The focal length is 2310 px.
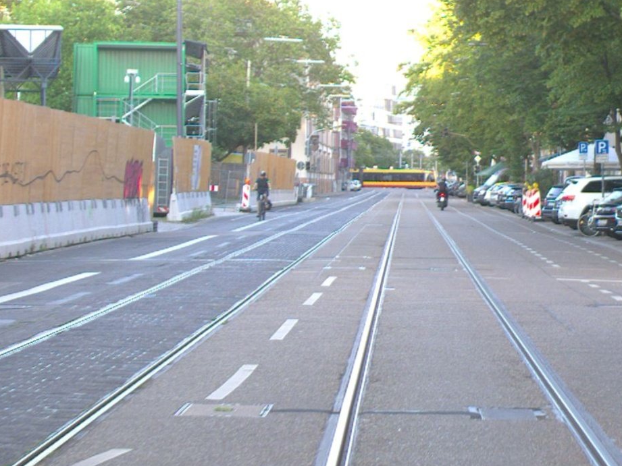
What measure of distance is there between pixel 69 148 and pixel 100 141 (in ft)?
16.9

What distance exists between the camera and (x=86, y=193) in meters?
52.8

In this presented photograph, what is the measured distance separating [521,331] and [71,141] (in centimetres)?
2932

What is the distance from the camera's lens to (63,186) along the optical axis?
1958 inches

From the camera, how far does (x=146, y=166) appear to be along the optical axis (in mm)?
64116

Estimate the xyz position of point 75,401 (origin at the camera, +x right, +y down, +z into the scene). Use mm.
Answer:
(-1503, 1070, 14843)

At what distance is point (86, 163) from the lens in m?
52.8

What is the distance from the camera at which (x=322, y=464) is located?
11.9m

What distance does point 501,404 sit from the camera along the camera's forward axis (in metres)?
15.0

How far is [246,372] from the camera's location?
17.1 m

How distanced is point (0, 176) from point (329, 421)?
28996mm

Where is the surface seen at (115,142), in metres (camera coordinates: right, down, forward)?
(-4.84, -2.22, 57.52)

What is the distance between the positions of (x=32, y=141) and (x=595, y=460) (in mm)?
33512

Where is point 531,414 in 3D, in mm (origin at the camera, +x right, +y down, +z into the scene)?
(1368, 1116, 14295)

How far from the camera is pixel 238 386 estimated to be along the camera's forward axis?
628 inches

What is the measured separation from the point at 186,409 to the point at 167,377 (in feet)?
7.18

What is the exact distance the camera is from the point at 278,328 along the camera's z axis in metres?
21.8
